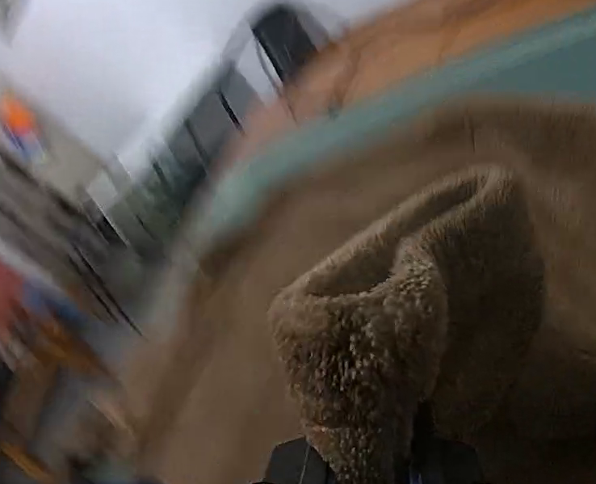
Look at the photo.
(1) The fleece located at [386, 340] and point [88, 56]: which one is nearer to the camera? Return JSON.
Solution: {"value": "fleece located at [386, 340]"}
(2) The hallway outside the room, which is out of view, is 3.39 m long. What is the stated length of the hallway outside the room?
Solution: The stated length of the hallway is 3.39 m.
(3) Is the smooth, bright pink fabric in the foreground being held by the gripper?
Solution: The fabric in the foreground is not smooth and bright pink; it is fuzzy and brown.
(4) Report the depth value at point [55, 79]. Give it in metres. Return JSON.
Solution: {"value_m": 2.99}
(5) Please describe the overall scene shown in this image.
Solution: A fuzzy brown fabric is bunched up in the foreground, above dark gripper parts at the bottom edge. More brown material and a blue-green edge lie behind it. The background is tilted and heavily blurred, with a pale area at the upper left and various indistinct objects along the left side.
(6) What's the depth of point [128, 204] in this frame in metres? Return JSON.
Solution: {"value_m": 3.05}
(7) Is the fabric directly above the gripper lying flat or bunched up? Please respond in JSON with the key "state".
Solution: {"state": "bunched up"}
